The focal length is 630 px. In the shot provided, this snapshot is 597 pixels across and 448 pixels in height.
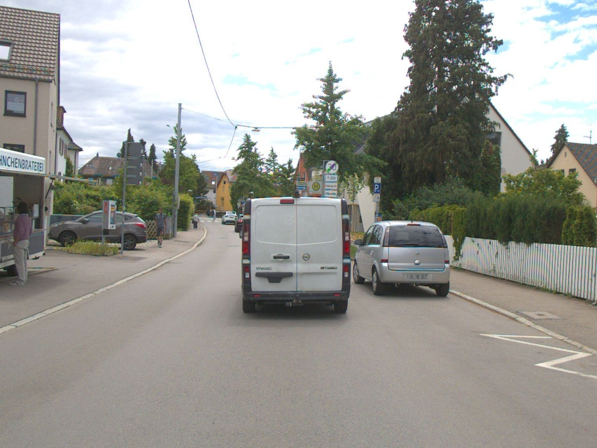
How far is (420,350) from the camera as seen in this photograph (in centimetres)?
788

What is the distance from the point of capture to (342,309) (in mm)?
10723

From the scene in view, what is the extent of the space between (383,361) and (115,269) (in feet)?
43.7

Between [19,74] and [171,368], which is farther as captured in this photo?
[19,74]

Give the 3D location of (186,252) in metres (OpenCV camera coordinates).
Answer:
(-5.39, 1.30, 30.65)

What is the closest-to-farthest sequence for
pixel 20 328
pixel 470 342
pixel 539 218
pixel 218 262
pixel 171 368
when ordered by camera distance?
pixel 171 368
pixel 470 342
pixel 20 328
pixel 539 218
pixel 218 262

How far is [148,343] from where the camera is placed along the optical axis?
8203 millimetres

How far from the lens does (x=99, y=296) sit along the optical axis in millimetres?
13399

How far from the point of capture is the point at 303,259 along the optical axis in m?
10.1

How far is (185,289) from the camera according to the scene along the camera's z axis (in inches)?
581

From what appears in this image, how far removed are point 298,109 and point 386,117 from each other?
7.74m

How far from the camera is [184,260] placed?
25190mm

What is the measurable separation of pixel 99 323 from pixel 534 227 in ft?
35.2

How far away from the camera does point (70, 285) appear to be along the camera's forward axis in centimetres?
1449

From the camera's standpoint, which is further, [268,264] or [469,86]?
[469,86]

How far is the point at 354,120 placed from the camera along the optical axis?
3090cm

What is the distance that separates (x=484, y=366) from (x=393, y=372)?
3.80 ft

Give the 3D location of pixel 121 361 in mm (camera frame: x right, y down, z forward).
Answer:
(-2000, 1477, 7212)

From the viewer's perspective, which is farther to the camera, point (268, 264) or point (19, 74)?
point (19, 74)

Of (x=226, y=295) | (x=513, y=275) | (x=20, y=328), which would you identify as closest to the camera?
(x=20, y=328)

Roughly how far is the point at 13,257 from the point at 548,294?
11.8 m

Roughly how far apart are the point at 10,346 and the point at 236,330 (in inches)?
117

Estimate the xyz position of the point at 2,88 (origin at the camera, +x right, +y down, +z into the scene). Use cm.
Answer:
(-1608, -702, 3466)
